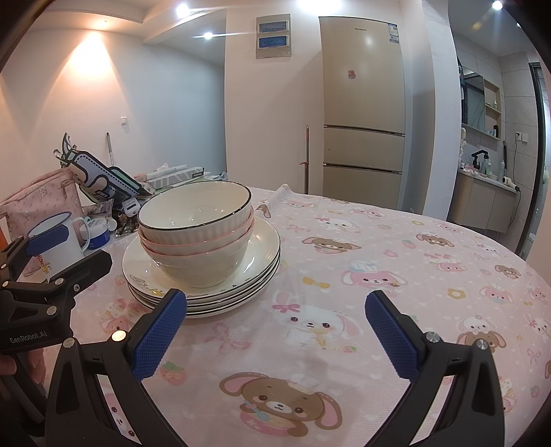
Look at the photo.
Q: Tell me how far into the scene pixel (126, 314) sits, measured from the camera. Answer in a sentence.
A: Pixel (126, 314) appears at a camera distance of 18 centimetres.
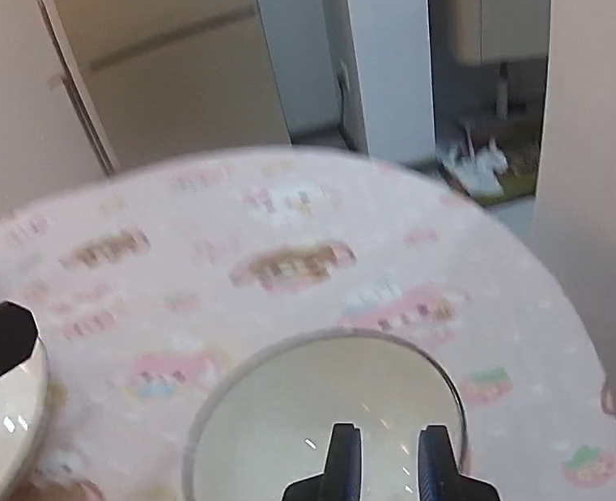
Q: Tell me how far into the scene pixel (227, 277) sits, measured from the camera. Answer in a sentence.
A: Pixel (227, 277) appears at a camera distance of 41 centimetres.
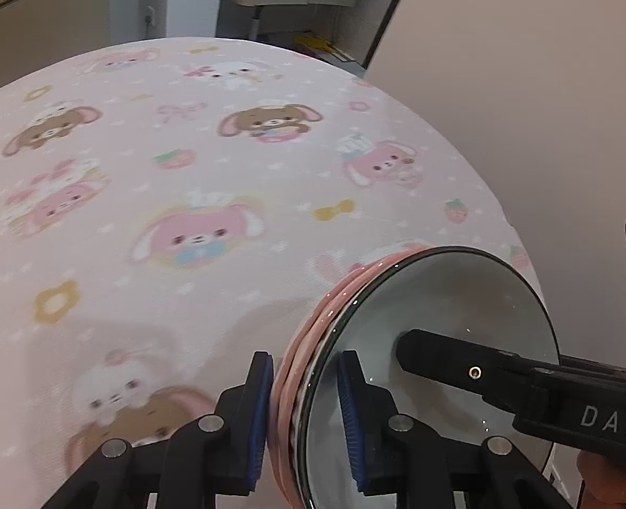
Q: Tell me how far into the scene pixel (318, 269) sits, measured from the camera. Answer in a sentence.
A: Pixel (318, 269) appears at a camera distance of 21 centimetres.
